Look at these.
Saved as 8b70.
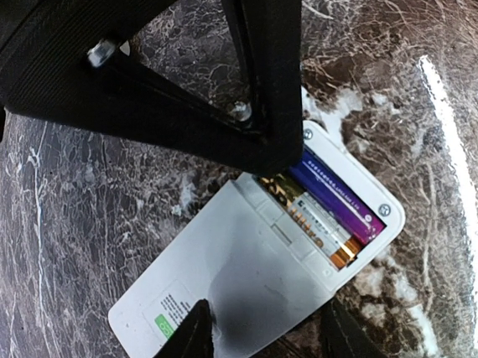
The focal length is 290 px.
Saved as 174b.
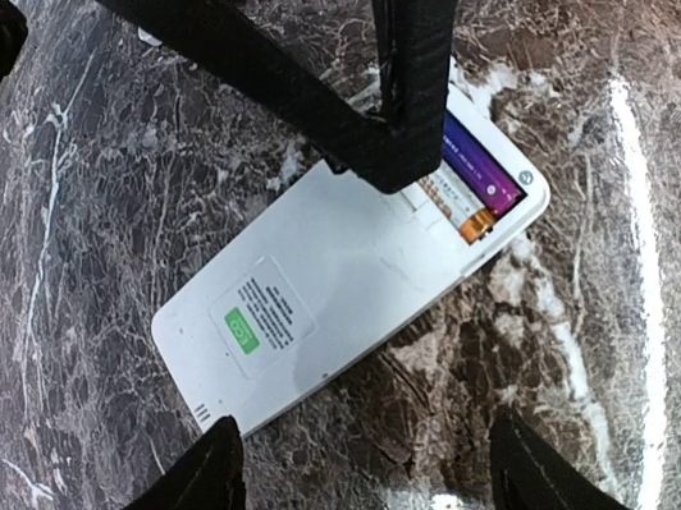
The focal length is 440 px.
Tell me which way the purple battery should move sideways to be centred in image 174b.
left
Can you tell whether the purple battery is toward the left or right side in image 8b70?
right
